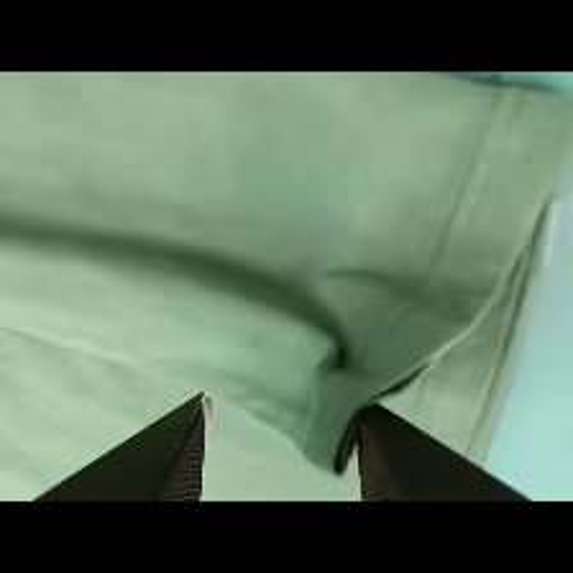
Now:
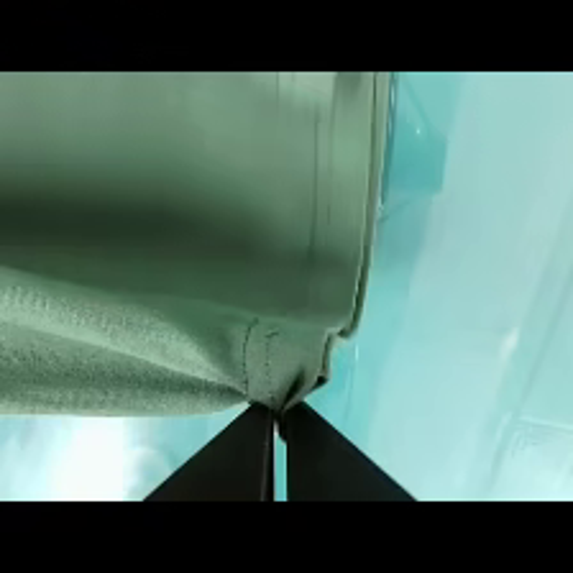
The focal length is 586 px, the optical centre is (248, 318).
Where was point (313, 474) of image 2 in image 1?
on the gripper
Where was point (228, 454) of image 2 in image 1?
on the gripper
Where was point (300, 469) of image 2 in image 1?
on the gripper
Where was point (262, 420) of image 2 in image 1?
on the gripper
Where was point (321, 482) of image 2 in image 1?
on the gripper
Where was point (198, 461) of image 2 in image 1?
on the gripper
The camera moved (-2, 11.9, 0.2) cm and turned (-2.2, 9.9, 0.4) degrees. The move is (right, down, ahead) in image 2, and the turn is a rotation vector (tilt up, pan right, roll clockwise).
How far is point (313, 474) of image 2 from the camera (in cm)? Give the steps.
In image 1: it moves with the camera, so can't triangulate
Estimated depth ≈ 11.5 cm
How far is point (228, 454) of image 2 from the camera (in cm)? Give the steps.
In image 1: it moves with the camera, so can't triangulate
Estimated depth ≈ 12.4 cm
